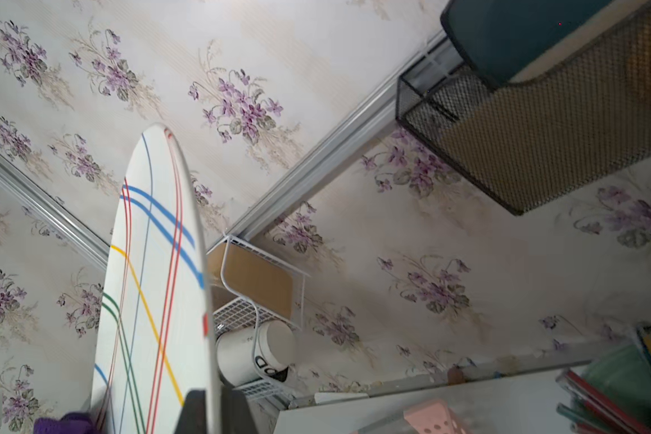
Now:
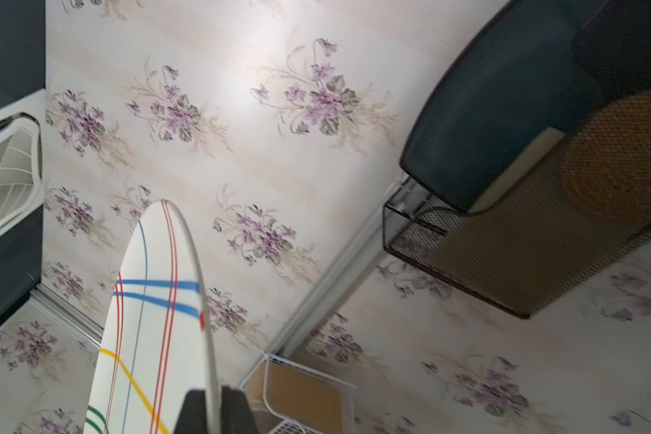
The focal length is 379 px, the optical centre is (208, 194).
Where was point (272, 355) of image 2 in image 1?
[233, 237]
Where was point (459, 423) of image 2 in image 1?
[398, 315]
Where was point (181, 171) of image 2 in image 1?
[161, 14]
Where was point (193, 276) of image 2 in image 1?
moved
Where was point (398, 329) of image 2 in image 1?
[365, 224]
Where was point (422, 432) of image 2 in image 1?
[360, 321]
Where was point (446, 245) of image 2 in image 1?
[463, 125]
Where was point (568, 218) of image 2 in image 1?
[612, 105]
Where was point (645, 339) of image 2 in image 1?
[602, 253]
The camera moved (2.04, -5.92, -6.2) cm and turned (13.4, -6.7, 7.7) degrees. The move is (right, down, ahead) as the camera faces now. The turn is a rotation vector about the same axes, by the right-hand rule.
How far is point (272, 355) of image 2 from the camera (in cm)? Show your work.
Match in image 1: (233, 237)
Lens distortion: small, but non-square pixels can throw off triangulation
Depth by eye: about 63.3 cm
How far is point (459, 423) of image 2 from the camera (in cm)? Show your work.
Match in image 1: (398, 315)
Lens distortion: small, but non-square pixels can throw off triangulation
Depth by eye: about 58.5 cm
